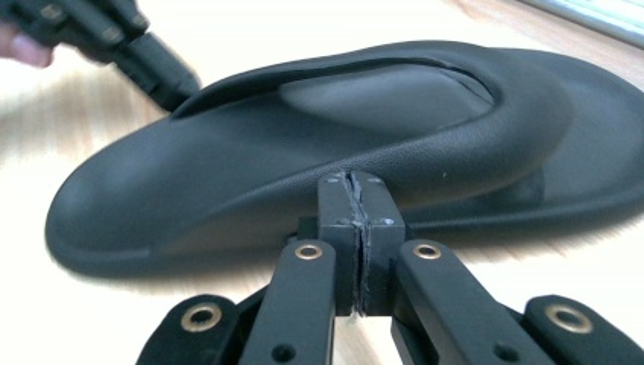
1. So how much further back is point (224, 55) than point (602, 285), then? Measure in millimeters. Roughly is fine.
Point (224, 55) sits 128 millimetres further back.
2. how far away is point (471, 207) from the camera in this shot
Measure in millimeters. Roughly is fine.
About 130 millimetres.
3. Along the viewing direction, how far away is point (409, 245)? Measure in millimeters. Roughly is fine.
Estimated at 75 millimetres.
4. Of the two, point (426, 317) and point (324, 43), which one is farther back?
That would be point (324, 43).
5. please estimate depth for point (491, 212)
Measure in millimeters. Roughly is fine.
Its depth is about 130 millimetres.
